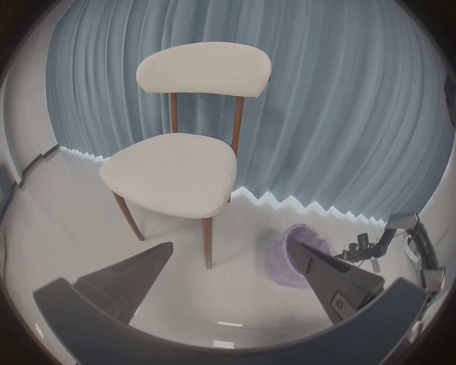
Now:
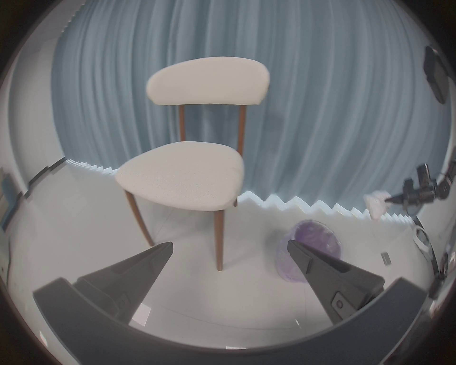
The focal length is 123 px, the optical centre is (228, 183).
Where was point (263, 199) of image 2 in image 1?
[257, 197]
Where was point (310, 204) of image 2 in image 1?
[305, 205]
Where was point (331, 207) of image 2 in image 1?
[326, 209]
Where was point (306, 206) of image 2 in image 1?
[300, 207]
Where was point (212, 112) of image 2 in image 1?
[207, 101]
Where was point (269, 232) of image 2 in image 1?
[261, 231]
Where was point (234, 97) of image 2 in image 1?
[231, 87]
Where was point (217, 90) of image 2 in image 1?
[213, 78]
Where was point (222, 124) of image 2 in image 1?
[218, 116]
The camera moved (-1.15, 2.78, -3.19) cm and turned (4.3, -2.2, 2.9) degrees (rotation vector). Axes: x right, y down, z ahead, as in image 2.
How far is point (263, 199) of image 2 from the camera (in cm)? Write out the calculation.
In image 1: (257, 197)
Lens distortion: small
Corrected for the turn = (257, 197) rotated by (-4.3, 2.2, -2.9) degrees = (263, 205)
Disparity in y = 205 - 199 = 6 px, too small to triangulate
Estimated depth ≈ 81.4 cm
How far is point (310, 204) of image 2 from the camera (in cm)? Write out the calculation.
In image 1: (305, 205)
Lens distortion: too large to triangulate
Estimated depth ≈ 78.8 cm
